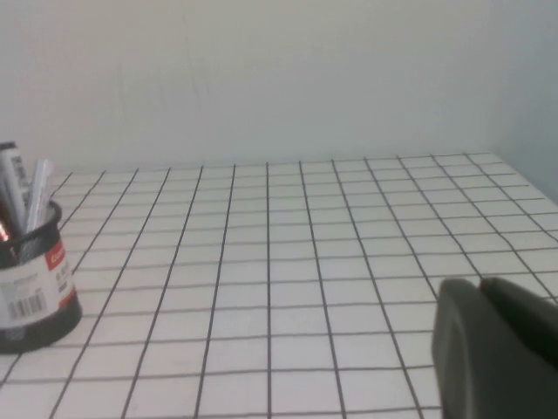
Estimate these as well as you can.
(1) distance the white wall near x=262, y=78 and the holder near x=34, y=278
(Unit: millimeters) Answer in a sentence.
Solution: Going straight from the white wall near x=262, y=78 to the holder near x=34, y=278 covers 434 mm.
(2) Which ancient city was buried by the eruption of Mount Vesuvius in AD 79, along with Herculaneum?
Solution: Pompeii
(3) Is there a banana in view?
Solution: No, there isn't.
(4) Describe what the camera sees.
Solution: A white surface marked with a grid of thin dark lines stretches back to a plain pale wall. A dark round container with a white label and some upright items in it stands at the left edge. A blurry dark shape, probably part of the gripper, fills the lower right corner.
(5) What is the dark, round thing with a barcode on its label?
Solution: A cup-like container holding upright items
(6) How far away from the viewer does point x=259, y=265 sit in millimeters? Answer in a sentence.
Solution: Looking through the camera, point x=259, y=265 is about 513 mm away.
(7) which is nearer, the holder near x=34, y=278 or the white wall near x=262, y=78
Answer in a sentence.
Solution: In the depth comparison of the holder near x=34, y=278 and the white wall near x=262, y=78, the closer one is the holder.
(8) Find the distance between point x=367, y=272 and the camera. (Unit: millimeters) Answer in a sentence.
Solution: Measured from the camera, point x=367, y=272 is 490 mm away.
